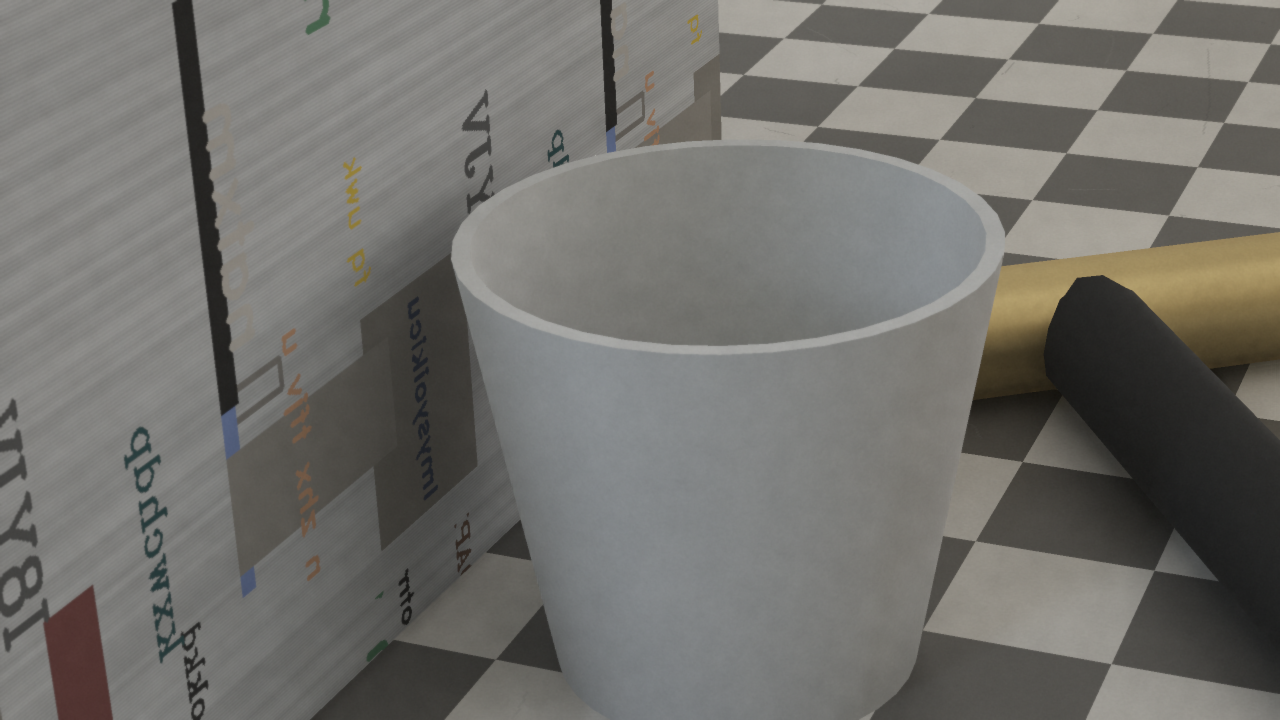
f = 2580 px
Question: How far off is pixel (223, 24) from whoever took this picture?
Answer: 14.8 in

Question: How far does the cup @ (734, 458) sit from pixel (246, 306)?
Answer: 3.1 in

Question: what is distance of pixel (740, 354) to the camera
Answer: 14.8 in

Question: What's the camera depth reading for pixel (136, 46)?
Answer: 14.1 in

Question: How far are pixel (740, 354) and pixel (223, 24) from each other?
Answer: 3.5 in

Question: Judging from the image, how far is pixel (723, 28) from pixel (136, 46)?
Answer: 16.3 in

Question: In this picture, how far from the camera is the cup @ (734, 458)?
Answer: 15.2 in

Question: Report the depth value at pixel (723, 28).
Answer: 29.8 in

